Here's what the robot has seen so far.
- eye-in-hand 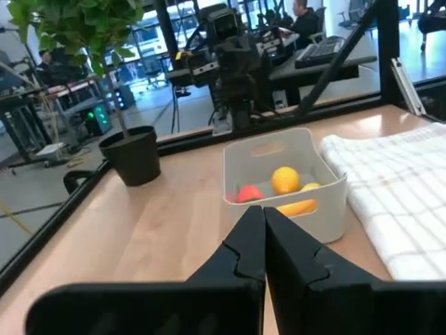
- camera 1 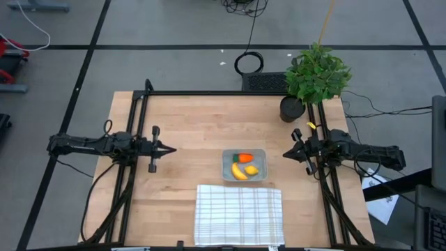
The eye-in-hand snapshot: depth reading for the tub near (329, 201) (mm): 306
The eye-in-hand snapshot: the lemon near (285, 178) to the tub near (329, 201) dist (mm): 114
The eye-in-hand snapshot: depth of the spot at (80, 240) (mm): 493
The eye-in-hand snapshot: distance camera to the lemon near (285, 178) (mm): 416
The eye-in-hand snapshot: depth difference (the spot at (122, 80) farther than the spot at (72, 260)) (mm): 4355
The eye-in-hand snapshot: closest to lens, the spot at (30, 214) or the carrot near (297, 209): carrot near (297, 209)
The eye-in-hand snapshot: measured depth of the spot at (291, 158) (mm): 471
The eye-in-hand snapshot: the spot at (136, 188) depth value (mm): 620
